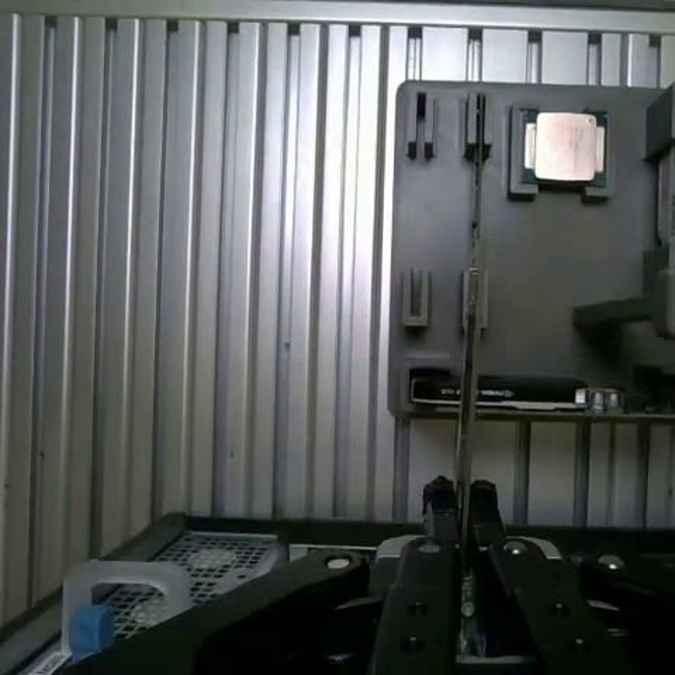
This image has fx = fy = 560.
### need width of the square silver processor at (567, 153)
1.5 inches

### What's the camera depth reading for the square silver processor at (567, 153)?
13.2 inches

